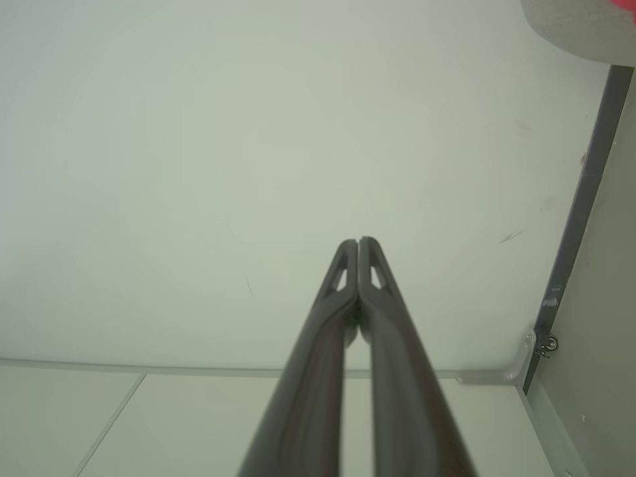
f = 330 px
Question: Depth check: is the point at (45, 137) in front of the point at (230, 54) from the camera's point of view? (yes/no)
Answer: No

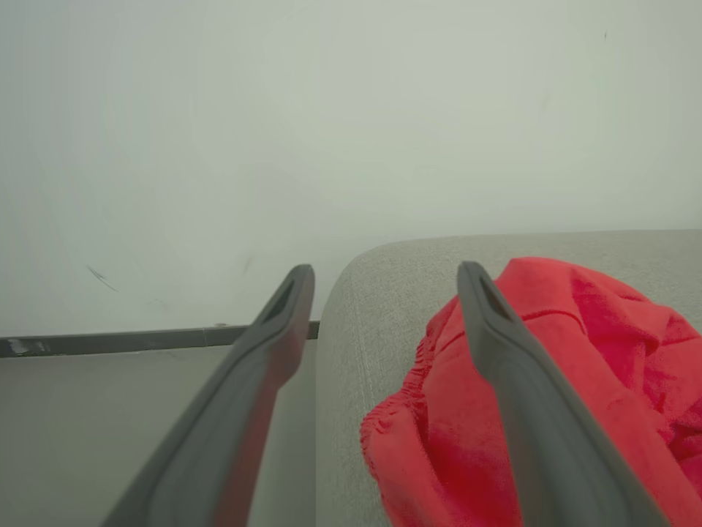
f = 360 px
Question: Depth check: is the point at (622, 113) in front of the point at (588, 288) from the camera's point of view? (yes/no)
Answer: No

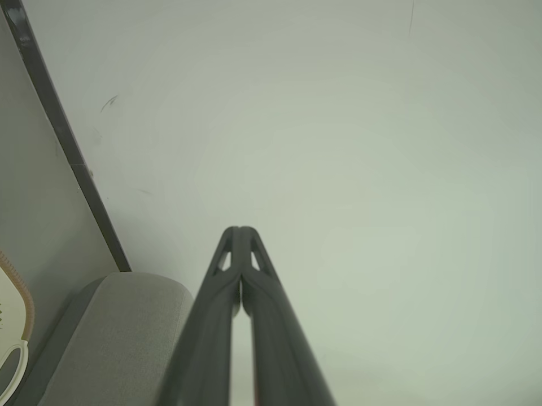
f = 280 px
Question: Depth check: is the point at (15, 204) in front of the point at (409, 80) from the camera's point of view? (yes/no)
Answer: Yes

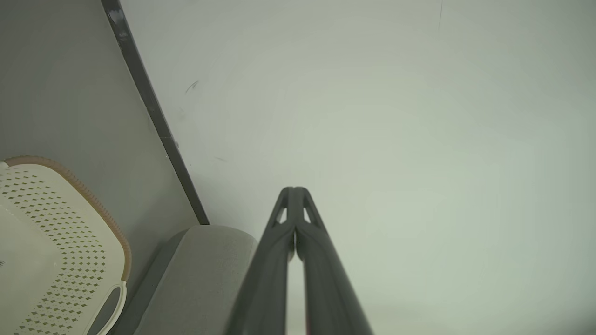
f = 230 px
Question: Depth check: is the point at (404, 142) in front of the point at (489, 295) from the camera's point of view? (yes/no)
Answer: Yes

